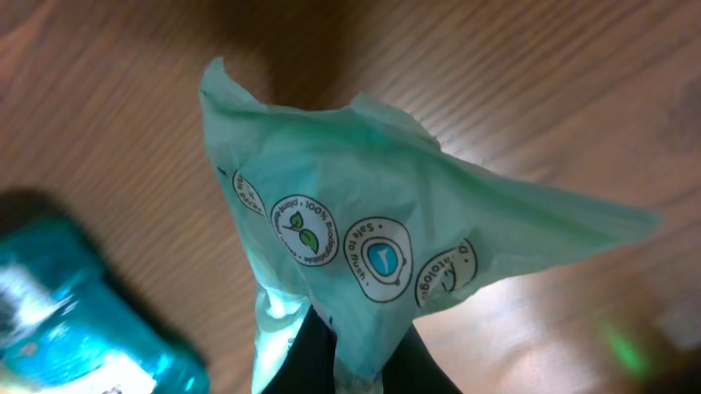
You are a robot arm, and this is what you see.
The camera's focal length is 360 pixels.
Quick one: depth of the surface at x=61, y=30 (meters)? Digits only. 0.137
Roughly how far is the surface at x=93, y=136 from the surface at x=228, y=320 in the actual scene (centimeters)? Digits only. 12.0
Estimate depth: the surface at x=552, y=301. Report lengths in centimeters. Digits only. 19.9
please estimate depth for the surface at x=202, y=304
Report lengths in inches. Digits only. 7.9
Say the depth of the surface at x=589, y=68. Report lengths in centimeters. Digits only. 14.0
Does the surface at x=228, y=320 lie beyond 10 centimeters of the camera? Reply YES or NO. YES
